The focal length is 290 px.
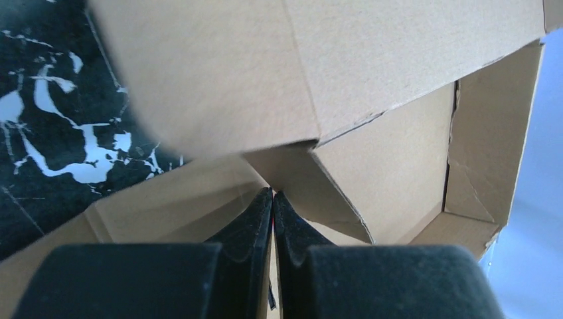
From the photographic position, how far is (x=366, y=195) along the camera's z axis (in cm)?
22.7

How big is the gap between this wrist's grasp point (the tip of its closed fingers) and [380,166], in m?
0.118

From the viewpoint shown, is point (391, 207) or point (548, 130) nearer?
point (391, 207)

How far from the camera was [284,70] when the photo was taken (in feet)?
0.280

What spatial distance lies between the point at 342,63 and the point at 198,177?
0.079 m

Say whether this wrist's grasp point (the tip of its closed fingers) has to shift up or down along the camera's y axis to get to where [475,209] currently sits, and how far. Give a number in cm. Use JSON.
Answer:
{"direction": "down", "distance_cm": 3.4}

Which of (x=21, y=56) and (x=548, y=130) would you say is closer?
(x=21, y=56)

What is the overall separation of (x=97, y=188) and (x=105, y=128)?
0.076 ft

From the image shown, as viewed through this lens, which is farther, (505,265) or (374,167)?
(505,265)

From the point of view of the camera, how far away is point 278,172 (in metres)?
0.129

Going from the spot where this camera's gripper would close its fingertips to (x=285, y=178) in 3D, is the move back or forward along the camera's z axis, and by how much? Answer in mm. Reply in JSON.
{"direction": "back", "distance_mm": 19}

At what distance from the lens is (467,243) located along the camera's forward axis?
294 mm

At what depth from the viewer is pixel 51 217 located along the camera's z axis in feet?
0.333

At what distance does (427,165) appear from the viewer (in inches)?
11.14

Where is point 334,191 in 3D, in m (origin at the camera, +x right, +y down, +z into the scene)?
(0.024, 0.012, 0.119)

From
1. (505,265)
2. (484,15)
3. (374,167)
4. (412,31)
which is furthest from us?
(505,265)

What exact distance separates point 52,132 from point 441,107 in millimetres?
296

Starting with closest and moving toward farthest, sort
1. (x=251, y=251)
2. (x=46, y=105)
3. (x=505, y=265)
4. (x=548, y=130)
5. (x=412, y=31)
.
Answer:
(x=251, y=251)
(x=46, y=105)
(x=412, y=31)
(x=548, y=130)
(x=505, y=265)

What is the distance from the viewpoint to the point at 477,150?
28.6 cm

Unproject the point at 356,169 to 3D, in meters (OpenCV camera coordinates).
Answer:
(0.059, 0.005, 0.211)

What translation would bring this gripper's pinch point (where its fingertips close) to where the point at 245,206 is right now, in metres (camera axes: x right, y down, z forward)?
(-0.014, 0.006, 0.003)

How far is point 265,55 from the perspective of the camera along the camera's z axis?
0.084 metres

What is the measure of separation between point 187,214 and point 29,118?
0.224 ft

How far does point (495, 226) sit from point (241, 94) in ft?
1.116

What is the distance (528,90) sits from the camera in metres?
0.237

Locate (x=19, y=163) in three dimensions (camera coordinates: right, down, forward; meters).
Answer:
(-0.084, 0.001, 0.093)
